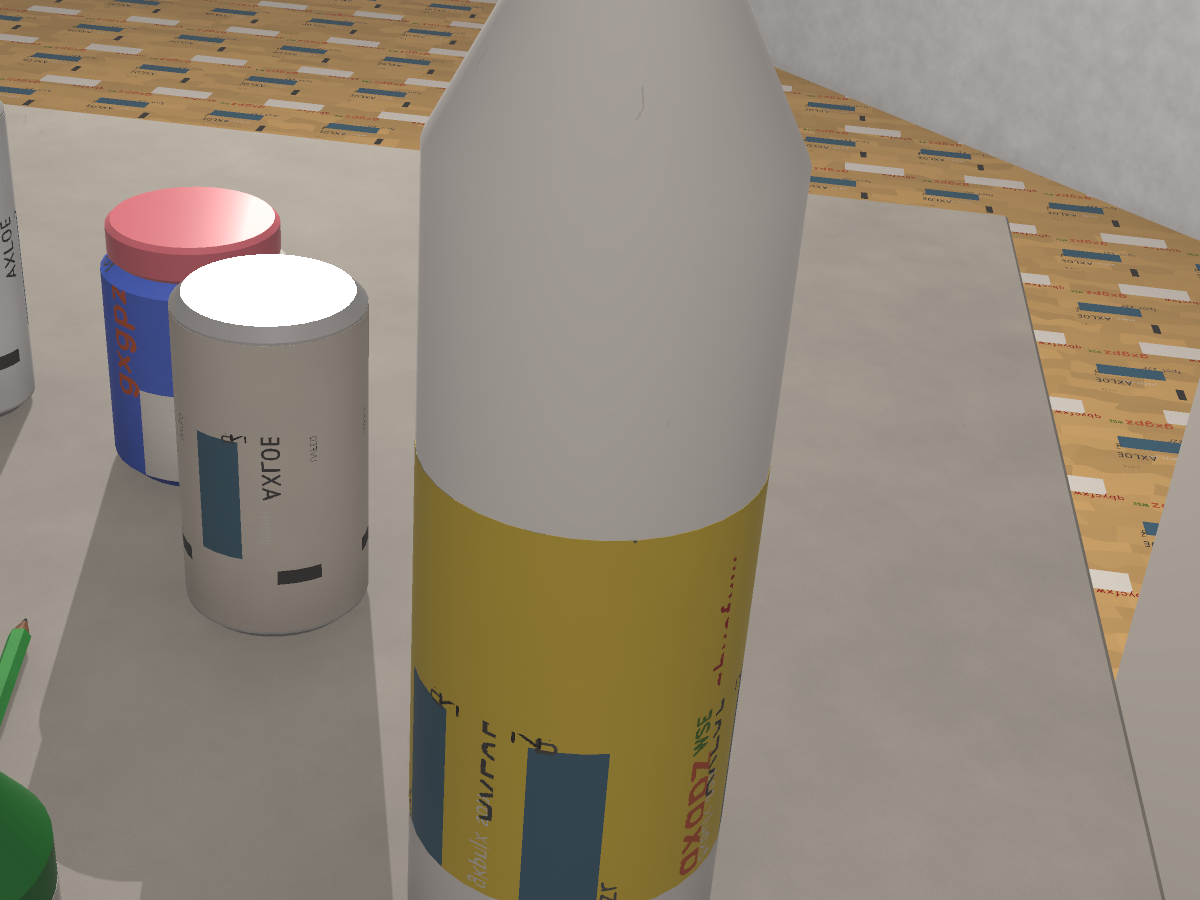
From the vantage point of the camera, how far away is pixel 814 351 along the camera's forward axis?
0.826 m

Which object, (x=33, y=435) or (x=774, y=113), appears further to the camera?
(x=33, y=435)

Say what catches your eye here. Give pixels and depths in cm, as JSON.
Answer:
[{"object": "can", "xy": [272, 441], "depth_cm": 54.9}]

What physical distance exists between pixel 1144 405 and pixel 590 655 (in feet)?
8.695

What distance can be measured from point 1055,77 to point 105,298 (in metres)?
3.426

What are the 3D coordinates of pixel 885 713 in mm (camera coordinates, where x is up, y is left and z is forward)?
(-91, -99, 579)

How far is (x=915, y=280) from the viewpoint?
35.90 inches

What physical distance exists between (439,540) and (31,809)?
11.1 centimetres

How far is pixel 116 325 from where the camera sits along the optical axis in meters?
0.645

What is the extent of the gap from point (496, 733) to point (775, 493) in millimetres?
315

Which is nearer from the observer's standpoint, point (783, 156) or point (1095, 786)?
point (783, 156)

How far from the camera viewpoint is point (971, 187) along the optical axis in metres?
3.754

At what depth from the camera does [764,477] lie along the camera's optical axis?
0.401 m

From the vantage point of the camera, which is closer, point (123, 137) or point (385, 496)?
point (385, 496)

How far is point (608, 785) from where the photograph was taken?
41.2cm

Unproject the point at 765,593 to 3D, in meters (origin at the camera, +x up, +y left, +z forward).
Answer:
(-0.055, -0.063, 0.638)

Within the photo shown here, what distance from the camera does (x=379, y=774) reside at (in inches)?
21.00

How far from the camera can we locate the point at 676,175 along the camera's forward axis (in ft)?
1.112
